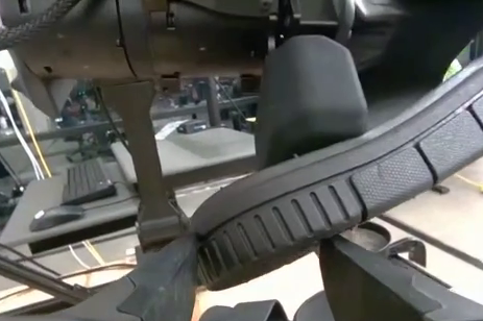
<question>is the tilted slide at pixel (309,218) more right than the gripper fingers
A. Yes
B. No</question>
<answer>A. Yes</answer>
